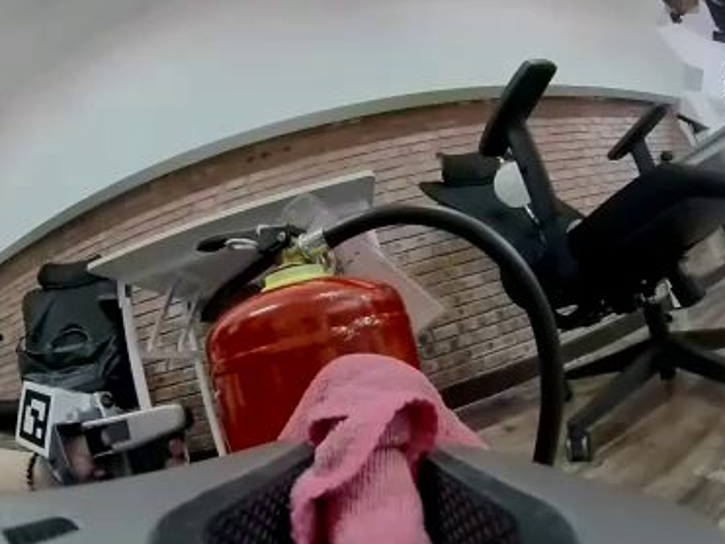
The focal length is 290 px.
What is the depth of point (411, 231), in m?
1.276
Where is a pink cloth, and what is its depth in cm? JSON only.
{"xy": [372, 417], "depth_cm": 9.5}
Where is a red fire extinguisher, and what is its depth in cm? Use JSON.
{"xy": [311, 316], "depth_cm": 13.3}
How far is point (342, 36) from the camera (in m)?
1.385
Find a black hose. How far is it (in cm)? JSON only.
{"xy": [460, 226], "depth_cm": 15.9}
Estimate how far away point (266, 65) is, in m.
1.332
